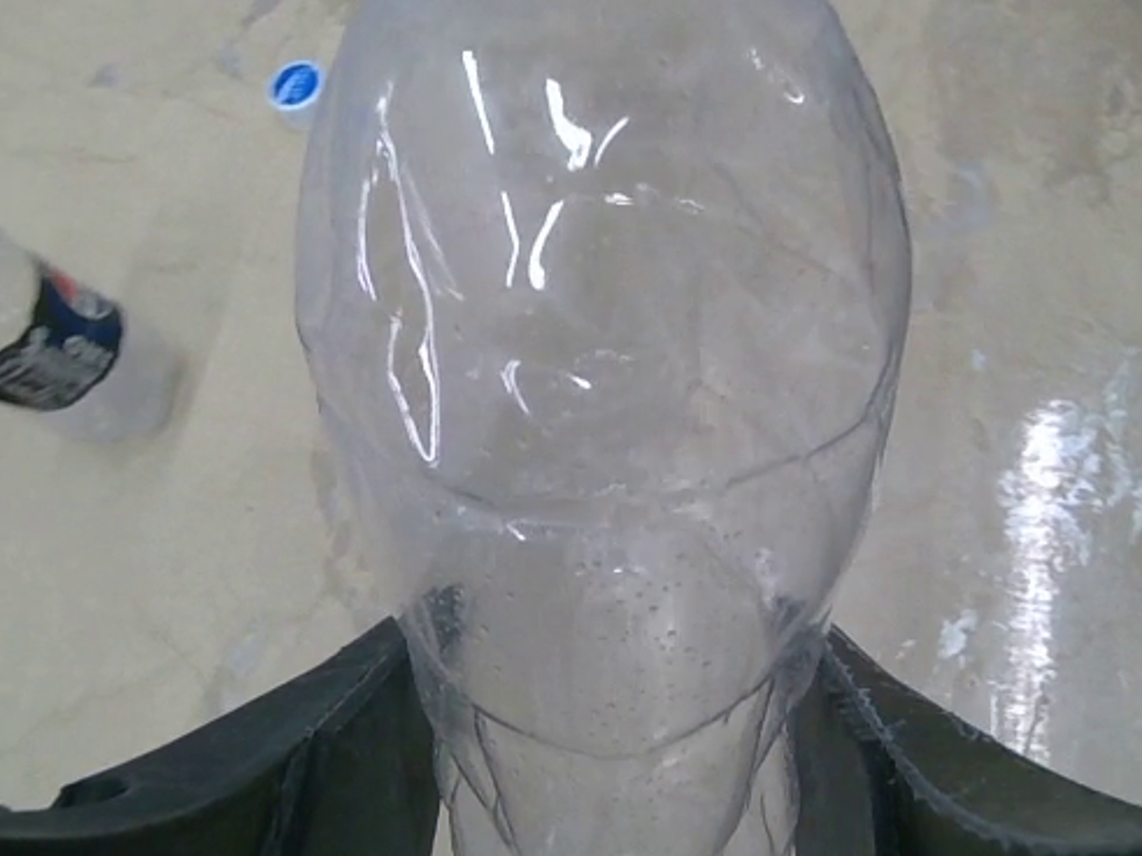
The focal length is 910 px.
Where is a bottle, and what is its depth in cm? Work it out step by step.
Location: (5, 331)
Endpoints: (3, 400), (53, 267)
Apparent size = √((53 − 3)² + (400 − 267)²) = 142 px
Real size ≈ 5.3 cm
Depth = focal length × real size ÷ apparent size = 910 × 5.3 ÷ 142 = 34.0 cm
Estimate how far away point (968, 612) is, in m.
0.322
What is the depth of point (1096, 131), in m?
0.375
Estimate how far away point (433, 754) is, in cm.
12.9
